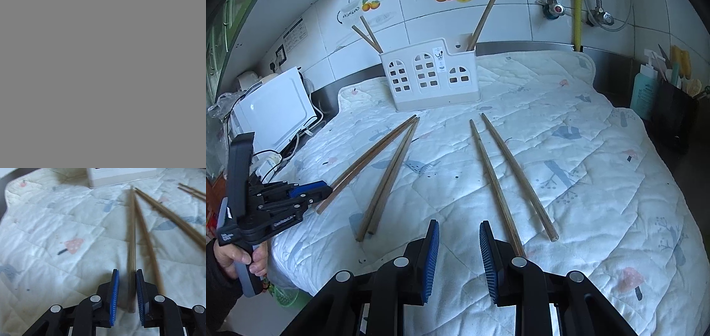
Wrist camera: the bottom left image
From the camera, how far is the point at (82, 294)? 12.6 cm.
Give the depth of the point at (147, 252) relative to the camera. 14.2 cm.
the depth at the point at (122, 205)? 21.4 cm.
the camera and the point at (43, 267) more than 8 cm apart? Yep.
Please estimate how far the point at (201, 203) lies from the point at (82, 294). 25.6 cm.
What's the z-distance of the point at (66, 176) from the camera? 36.6 cm.
